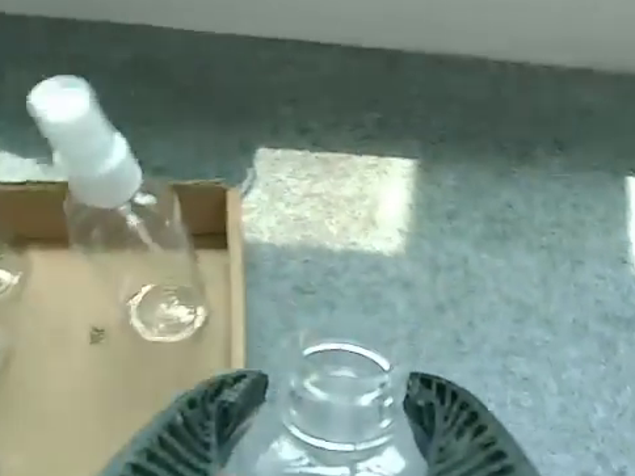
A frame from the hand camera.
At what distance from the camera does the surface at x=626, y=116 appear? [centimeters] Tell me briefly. Close to 39.8 centimetres.
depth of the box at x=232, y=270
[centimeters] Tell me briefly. I'd say 26.4 centimetres.
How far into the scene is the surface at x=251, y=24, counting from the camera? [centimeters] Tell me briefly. Somewhere near 41.2 centimetres.
